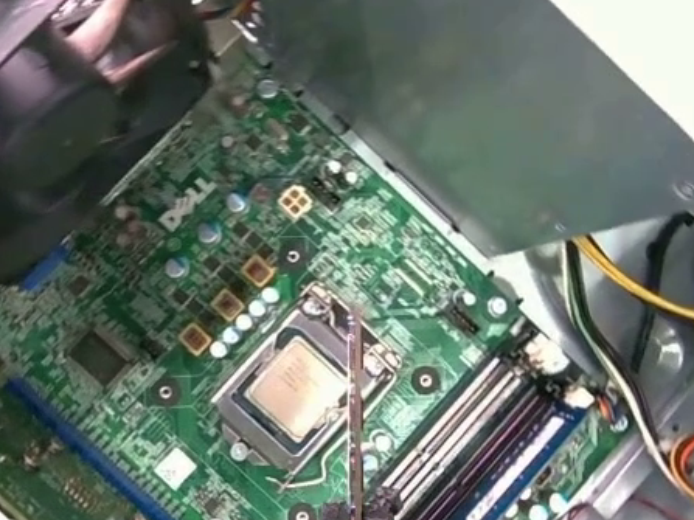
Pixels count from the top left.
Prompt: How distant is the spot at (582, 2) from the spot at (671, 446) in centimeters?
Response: 19.5 cm

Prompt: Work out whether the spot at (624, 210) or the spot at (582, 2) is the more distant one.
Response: The spot at (624, 210)

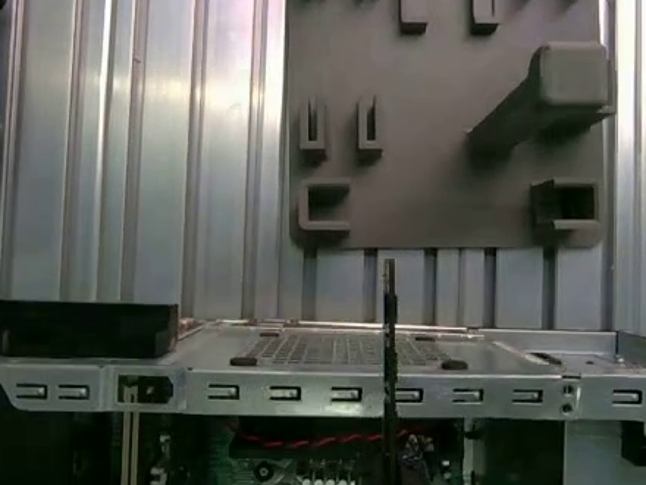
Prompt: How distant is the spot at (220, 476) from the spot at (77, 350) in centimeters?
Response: 17.5 cm

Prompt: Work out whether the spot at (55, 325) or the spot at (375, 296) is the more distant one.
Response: The spot at (375, 296)

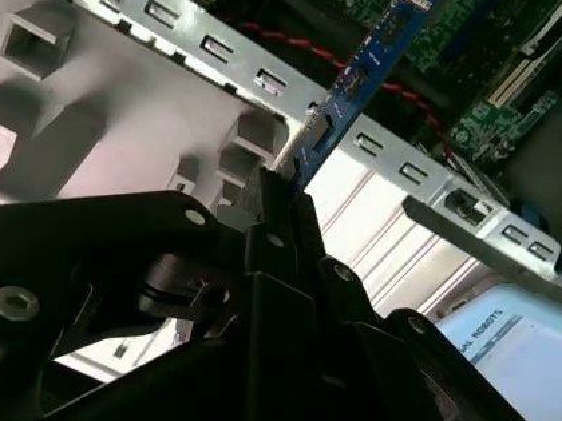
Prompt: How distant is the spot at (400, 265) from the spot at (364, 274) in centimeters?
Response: 3.0 cm

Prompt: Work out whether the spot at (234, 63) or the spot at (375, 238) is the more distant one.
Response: The spot at (375, 238)

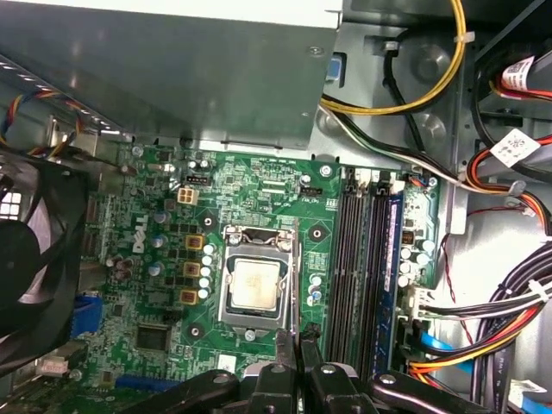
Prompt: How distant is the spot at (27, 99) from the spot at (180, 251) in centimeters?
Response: 12.2 cm

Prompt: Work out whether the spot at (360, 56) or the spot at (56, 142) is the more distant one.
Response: The spot at (360, 56)

